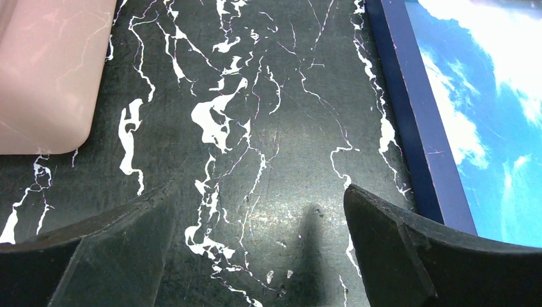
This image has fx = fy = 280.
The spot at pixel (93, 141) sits seventeen centimetres from the camera.
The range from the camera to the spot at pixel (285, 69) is twenty-one centimetres.
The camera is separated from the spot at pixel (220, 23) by twenty-one centimetres.
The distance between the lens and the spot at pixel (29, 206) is sixteen centimetres.
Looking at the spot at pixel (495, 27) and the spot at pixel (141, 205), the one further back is the spot at pixel (495, 27).
